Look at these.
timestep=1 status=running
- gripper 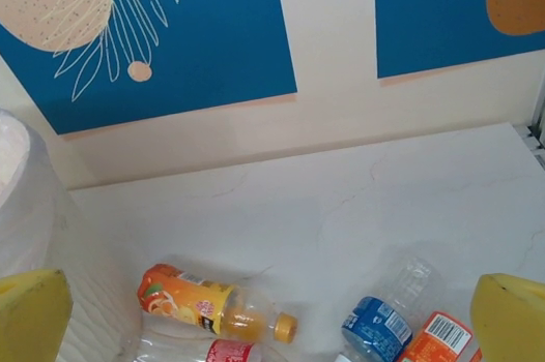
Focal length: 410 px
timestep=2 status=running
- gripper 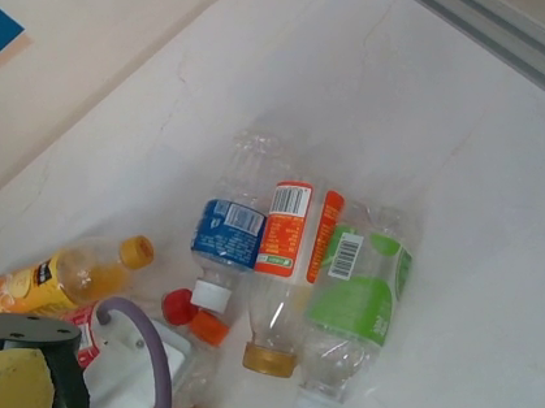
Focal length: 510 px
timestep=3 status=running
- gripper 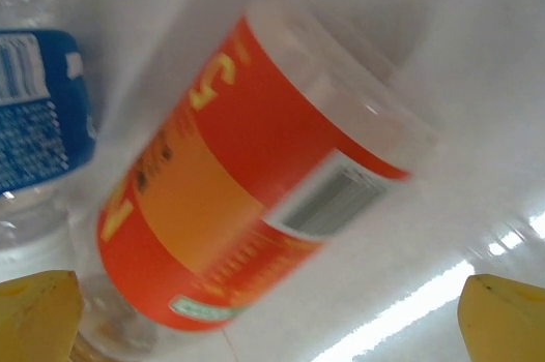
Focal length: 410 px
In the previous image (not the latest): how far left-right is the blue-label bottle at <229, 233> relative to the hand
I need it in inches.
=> That's 2.2 inches left.
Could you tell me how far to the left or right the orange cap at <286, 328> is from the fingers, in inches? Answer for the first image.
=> Probably 0.8 inches right.
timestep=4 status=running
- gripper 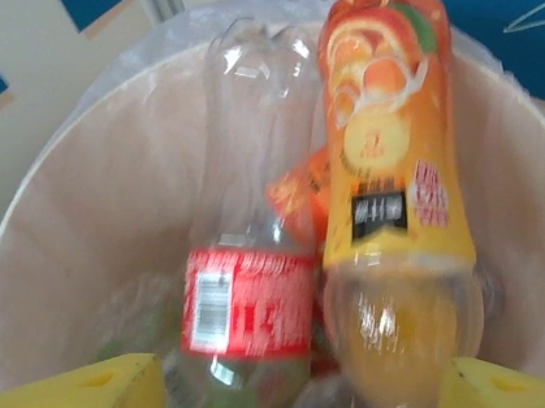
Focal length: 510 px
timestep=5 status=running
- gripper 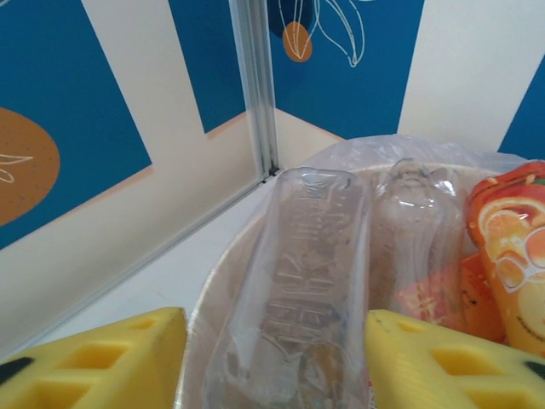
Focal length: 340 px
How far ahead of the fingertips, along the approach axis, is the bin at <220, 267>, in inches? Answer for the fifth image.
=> About 3.4 inches.
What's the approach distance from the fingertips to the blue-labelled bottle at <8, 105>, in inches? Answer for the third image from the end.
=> 1.4 inches from the fingertips.
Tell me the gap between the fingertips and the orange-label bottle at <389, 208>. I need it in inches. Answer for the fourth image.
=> 4.4 inches, roughly.
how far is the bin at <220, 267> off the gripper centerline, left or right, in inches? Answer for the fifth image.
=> 1.2 inches left.
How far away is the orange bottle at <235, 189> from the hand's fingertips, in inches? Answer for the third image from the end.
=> Around 1.0 inches, I'd say.
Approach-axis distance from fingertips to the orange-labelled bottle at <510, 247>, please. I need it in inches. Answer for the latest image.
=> I'd say 2.8 inches.
